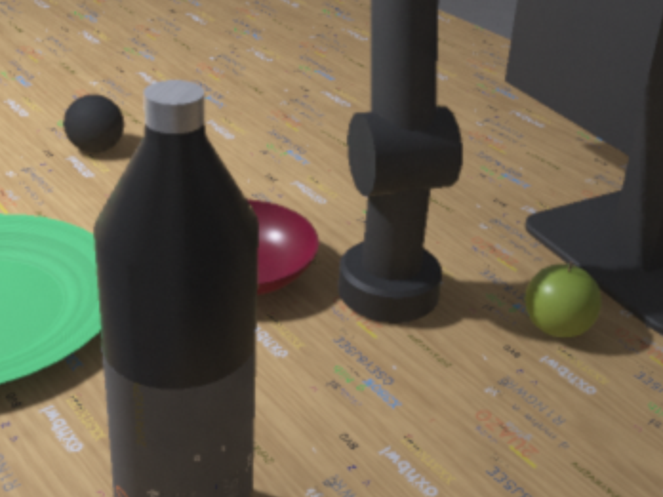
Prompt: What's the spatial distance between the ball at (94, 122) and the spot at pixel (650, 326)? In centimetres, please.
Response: 61.3

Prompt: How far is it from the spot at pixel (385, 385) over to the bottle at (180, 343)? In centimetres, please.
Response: 29.4

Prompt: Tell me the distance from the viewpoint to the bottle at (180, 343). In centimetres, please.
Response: 49.2

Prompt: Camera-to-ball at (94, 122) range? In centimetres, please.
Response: 100.8

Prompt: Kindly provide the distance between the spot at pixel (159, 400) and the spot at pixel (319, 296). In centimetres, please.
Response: 34.7

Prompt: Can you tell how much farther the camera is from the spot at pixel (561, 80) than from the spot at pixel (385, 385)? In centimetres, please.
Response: 22.0

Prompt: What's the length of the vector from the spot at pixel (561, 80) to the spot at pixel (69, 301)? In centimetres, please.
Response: 54.9

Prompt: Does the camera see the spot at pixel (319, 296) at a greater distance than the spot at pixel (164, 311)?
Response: yes

